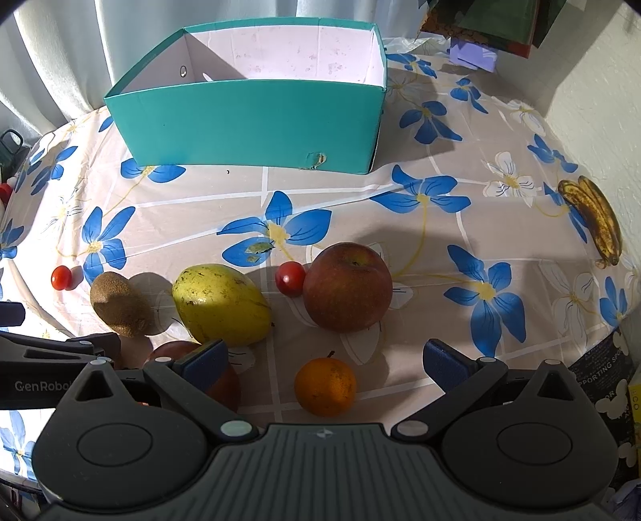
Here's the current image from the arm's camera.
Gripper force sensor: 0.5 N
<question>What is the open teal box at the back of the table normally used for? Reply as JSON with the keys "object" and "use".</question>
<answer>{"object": "box", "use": "storing or carrying things"}</answer>
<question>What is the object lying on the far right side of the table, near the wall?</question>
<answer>It is a bunch of bananas with dark, spotted skins.</answer>
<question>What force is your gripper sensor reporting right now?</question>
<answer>My gripper force sensor is reporting 0.5 N.</answer>
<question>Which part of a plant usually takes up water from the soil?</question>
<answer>The roots usually take up water from the soil.</answer>
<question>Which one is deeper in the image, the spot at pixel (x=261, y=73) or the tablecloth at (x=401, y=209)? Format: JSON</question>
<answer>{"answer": "spot at pixel (x=261, y=73)"}</answer>
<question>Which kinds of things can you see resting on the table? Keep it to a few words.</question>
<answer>Various fruits, small tomatoes, an open box</answer>
